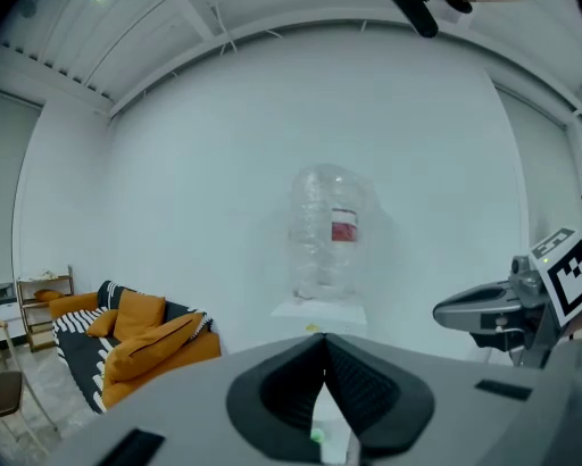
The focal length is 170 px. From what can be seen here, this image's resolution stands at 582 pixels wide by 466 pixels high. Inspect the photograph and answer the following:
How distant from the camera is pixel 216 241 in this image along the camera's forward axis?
0.922 metres

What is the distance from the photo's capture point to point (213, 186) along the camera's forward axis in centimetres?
96.4

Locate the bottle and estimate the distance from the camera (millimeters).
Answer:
(331, 241), 500 millimeters

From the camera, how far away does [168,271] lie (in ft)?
3.377

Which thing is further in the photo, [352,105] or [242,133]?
[242,133]

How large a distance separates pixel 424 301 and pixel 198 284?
1.210 meters

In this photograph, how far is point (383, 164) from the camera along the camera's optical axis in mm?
701

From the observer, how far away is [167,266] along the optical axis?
1.035 meters

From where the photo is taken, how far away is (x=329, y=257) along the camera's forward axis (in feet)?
1.665

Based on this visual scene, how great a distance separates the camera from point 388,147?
699mm

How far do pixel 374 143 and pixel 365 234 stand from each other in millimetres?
450

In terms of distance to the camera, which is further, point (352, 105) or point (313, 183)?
point (352, 105)

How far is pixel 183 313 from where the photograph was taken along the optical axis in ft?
3.016

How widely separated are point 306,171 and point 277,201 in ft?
0.998

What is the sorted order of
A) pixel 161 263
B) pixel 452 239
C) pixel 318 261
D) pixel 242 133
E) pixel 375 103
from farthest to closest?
pixel 161 263 → pixel 242 133 → pixel 375 103 → pixel 452 239 → pixel 318 261

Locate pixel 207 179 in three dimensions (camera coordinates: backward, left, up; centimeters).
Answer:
(-98.5, 50.1, 32.3)

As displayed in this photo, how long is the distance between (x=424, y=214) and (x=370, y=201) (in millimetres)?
265

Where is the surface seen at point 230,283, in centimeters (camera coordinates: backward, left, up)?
(-87.8, 32.8, -26.3)
